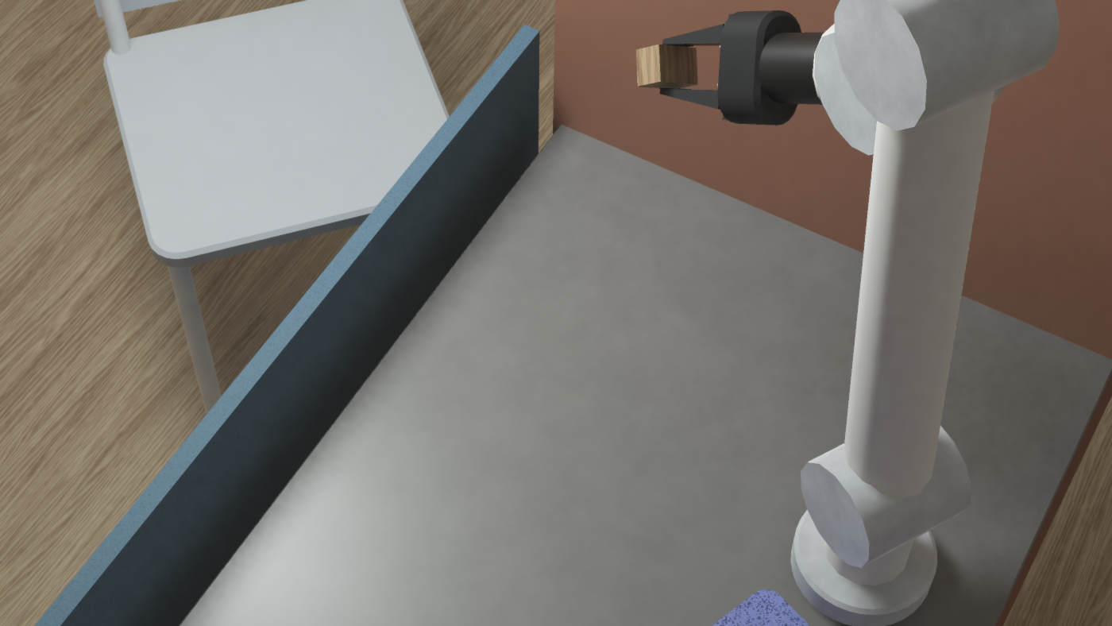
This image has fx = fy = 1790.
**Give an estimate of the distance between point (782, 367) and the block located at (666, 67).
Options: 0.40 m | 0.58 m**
0.40 m

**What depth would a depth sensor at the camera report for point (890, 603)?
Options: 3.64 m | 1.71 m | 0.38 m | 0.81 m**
1.71 m

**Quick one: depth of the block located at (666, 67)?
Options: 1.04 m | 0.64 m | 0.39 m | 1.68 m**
1.68 m

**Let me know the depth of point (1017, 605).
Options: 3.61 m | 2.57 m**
2.57 m

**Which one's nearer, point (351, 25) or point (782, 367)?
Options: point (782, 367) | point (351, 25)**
point (782, 367)

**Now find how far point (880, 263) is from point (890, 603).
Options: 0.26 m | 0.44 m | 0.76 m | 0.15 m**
0.44 m

